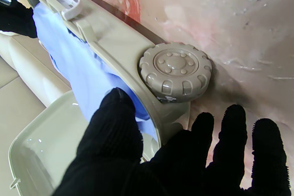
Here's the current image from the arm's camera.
The wheel near (175, 70) is roughly 5 centimetres across.
The depth of the wheel near (175, 70) is 11 centimetres.
